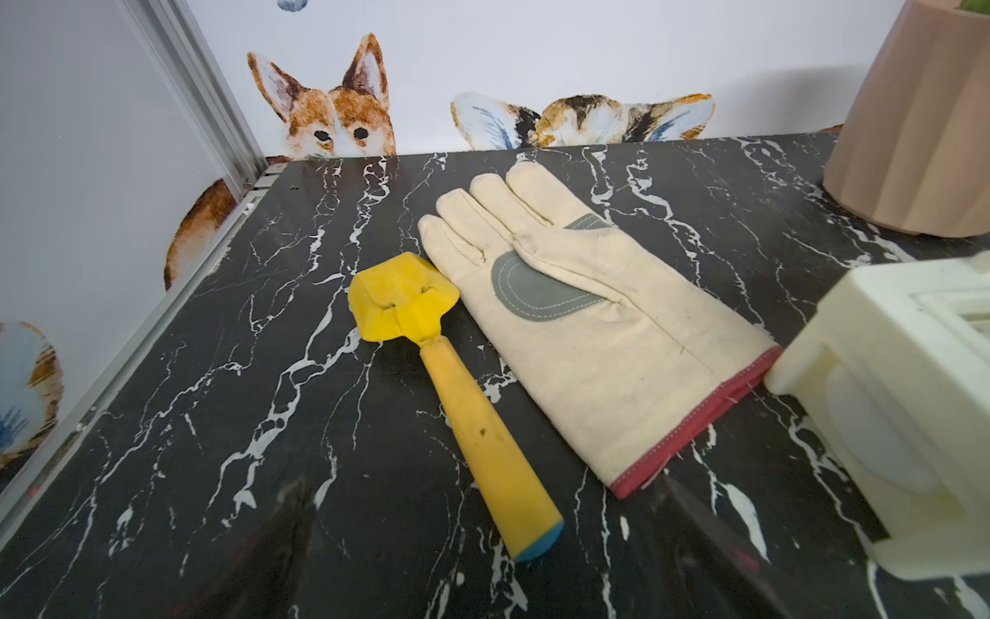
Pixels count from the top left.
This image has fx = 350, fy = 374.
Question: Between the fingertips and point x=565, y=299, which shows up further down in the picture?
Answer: the fingertips

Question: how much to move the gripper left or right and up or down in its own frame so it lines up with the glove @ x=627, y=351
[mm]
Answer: right 84 mm; down 28 mm

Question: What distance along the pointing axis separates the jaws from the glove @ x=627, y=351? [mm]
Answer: 107 mm

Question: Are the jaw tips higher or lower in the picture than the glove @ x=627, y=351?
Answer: lower

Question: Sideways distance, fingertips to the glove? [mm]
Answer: right 84 mm

